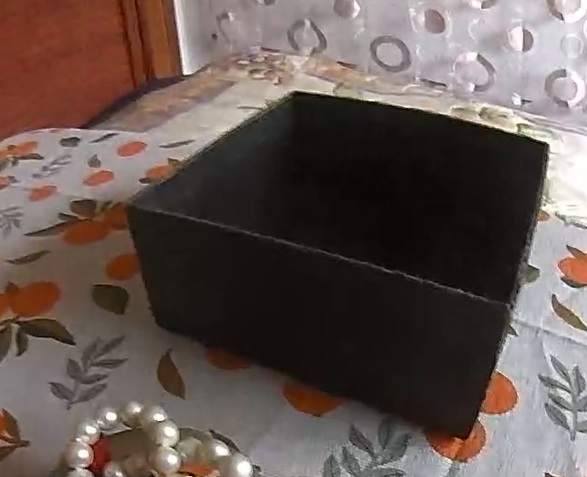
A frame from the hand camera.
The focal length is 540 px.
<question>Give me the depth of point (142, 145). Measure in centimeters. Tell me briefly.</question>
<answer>From where the picture was taken, point (142, 145) is about 36.7cm away.</answer>
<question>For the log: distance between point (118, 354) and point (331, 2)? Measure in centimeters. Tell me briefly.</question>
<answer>distance from point (118, 354) to point (331, 2) is roughly 203.2cm</answer>
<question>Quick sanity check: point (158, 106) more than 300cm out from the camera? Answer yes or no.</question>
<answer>No</answer>
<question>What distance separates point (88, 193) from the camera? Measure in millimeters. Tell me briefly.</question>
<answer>Point (88, 193) sits 312mm from the camera.</answer>
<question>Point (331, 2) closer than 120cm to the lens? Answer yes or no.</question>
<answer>No</answer>
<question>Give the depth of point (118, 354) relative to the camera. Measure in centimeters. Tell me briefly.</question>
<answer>Point (118, 354) has a depth from the camera of 19.7cm.</answer>
